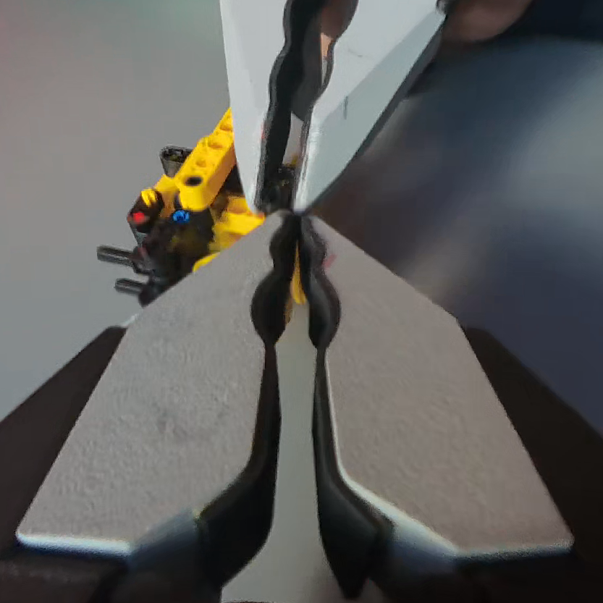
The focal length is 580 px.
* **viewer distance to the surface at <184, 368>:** 3.5 inches
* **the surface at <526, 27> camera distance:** 11.3 inches
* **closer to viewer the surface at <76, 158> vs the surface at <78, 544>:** the surface at <78, 544>
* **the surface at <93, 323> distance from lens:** 7.8 inches
